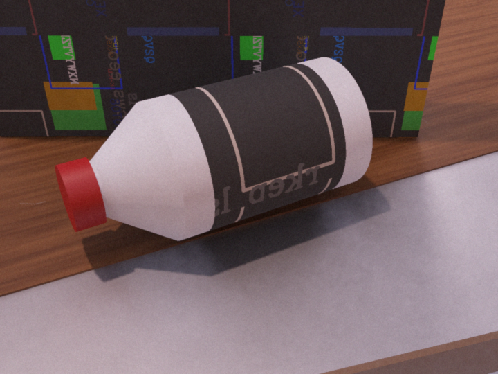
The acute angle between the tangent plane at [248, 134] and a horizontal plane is 46°.
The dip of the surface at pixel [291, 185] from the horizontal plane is 83°.
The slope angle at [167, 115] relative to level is 10°.
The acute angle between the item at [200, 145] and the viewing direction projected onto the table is 63°.
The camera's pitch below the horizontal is 38°.
